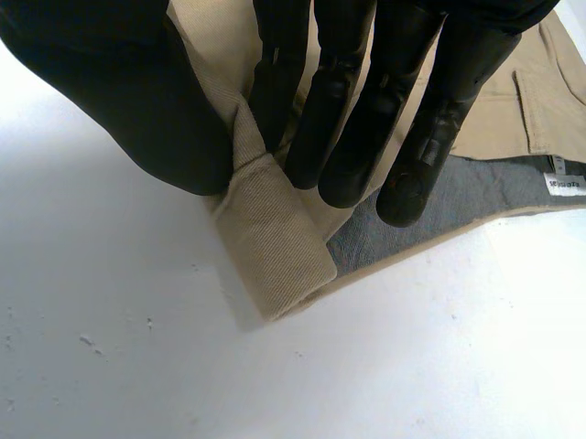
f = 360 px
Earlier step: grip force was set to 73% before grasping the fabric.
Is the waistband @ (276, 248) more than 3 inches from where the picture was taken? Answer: yes
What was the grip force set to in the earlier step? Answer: 73%
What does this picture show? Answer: A black robotic hand is gripping part of a tan garment with a dark grey lining on a white surface.
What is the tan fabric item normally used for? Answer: Wearing as clothing
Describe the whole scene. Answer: A black, multi-fingered robotic hand reaches down from the top of the view and pinches a fold of tan fabric. The garment has a dark grey inner lining with a small tag at the right, and it lies on a white surface with a few scuffs and specks.
